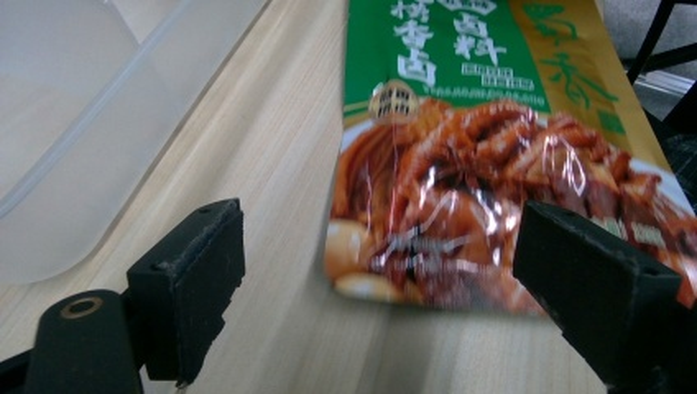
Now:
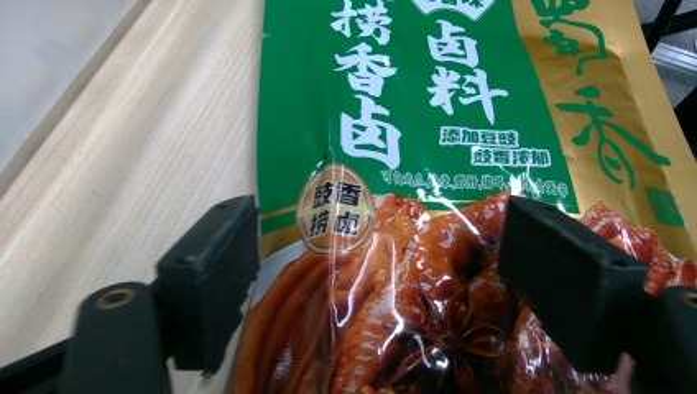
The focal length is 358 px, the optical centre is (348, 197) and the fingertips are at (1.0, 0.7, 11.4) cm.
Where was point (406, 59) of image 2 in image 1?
[439, 30]
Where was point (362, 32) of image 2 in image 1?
[410, 15]
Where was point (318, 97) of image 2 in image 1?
[382, 47]
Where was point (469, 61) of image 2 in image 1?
[481, 33]
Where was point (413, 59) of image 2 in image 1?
[444, 30]
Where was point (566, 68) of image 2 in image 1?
[547, 42]
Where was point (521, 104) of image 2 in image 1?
[516, 57]
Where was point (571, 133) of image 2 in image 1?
[548, 75]
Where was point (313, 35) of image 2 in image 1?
[378, 16]
